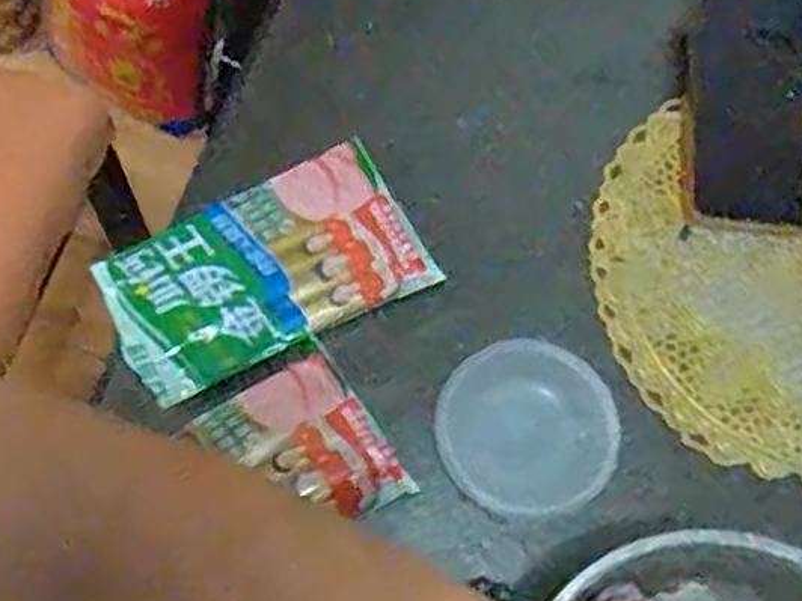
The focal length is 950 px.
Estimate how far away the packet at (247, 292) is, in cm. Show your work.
Edge pixels: (117, 341), (401, 209)
Real span ≈ 18.6 cm
Span in the image = sqrt((401 - 117)^2 + (341 - 209)^2) = 313 px
Distance = focal length * real span / span in the image = 950 * 18.6 / 313 = 56.5 cm
